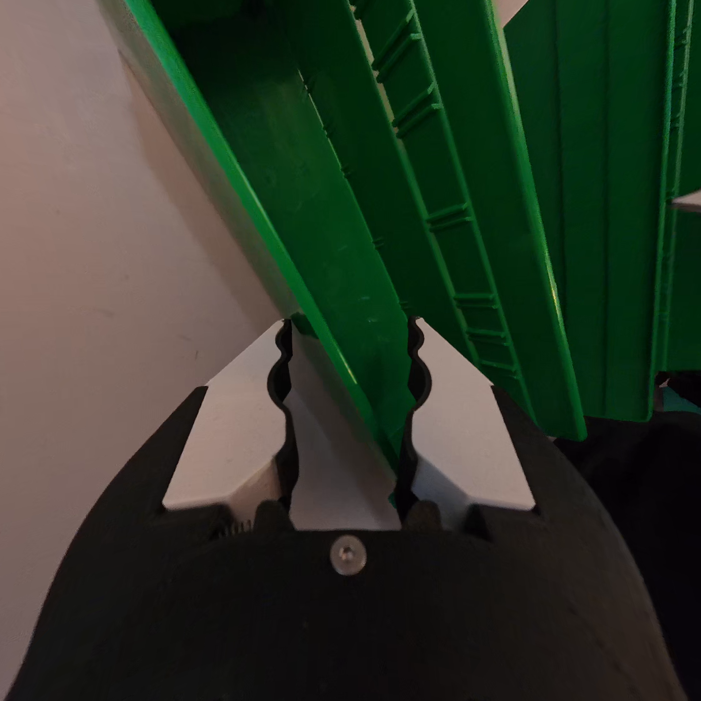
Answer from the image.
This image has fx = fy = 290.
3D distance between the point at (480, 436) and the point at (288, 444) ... 1.9 inches.
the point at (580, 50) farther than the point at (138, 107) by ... 1.2 inches.
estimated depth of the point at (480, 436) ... 2.9 inches.
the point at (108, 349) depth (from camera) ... 5.7 inches.
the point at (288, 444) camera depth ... 2.9 inches.
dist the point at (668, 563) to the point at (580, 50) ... 14.1 inches.
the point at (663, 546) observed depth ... 9.2 inches.
